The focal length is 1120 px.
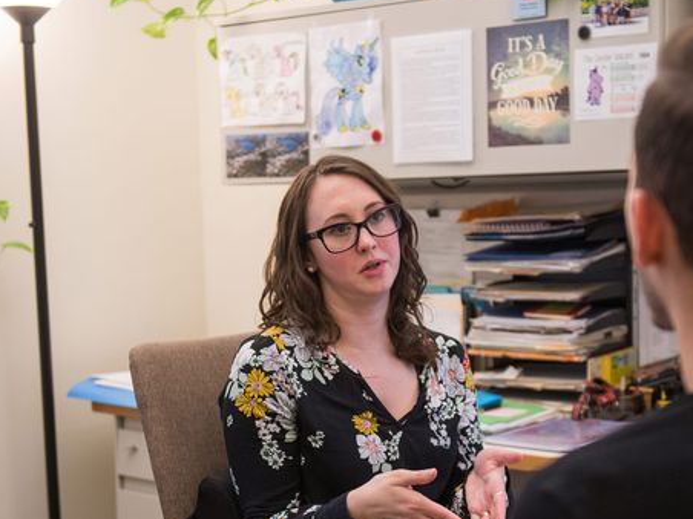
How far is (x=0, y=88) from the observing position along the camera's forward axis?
2725mm

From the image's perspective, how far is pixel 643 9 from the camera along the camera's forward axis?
1966 mm

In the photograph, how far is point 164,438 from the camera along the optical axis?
69.6 inches

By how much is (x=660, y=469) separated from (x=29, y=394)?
7.65ft

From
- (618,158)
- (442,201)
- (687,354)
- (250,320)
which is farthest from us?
(250,320)

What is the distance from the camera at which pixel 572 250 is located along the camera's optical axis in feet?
7.40

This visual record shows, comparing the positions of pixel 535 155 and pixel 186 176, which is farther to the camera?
pixel 186 176

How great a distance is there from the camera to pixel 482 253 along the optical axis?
234 centimetres

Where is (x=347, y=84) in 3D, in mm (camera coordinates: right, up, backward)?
(2, 368, -2347)

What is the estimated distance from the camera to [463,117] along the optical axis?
220cm

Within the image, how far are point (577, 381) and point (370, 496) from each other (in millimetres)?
832

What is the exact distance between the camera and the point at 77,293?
2918 mm

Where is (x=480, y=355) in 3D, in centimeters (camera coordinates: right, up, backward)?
(29, -21, -237)

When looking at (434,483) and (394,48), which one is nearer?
(434,483)

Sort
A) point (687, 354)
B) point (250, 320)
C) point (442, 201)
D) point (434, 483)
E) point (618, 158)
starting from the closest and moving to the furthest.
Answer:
1. point (687, 354)
2. point (434, 483)
3. point (618, 158)
4. point (442, 201)
5. point (250, 320)

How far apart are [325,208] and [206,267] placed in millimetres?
1525

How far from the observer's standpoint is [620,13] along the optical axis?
6.53 feet

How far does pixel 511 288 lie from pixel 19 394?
1278 millimetres

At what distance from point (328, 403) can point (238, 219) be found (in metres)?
1.54

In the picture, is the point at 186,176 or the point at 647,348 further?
the point at 186,176

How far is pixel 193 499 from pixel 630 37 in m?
1.10

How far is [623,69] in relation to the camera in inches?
78.6

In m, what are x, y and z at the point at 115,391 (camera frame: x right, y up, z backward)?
(-0.53, -0.30, -2.57)
